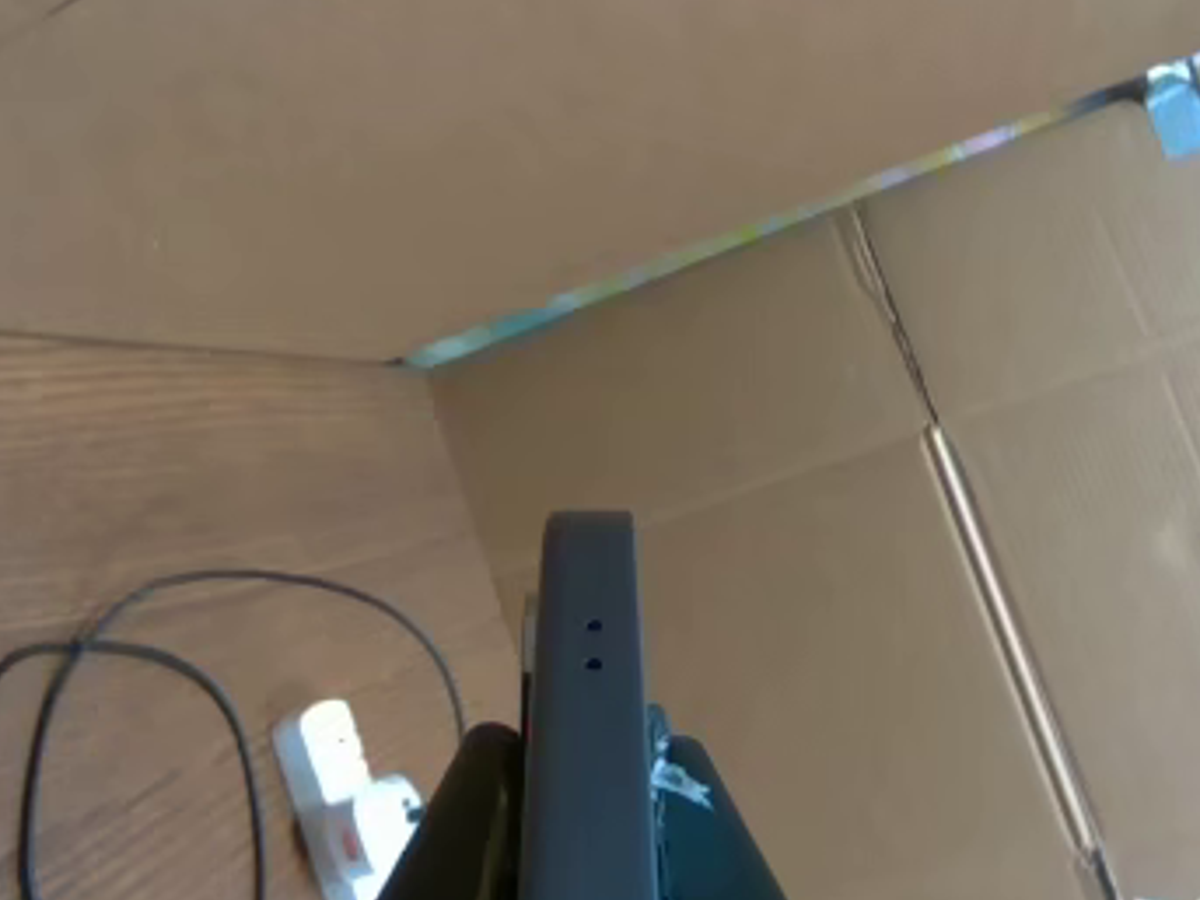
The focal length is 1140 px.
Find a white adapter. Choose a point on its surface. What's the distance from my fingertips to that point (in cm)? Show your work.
Where the fingertips would meet: at (593, 782), depth ~ 9.5 cm
White adapter: at (358, 814), depth ~ 69.2 cm
Forward = object depth - fingertip depth = 69.2 - 9.5 = 59.7 cm
Right of the fingertips ~ -14.9 cm
Down from the fingertips ~ 23.1 cm
Total distance = sqrt(forward**2 + right**2 + down**2) = sqrt(59.7**2 + (-14.9)**2 + 23.1**2) = 65.7 cm
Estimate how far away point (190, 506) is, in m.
0.72
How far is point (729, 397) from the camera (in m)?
1.06
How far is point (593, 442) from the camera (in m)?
1.09
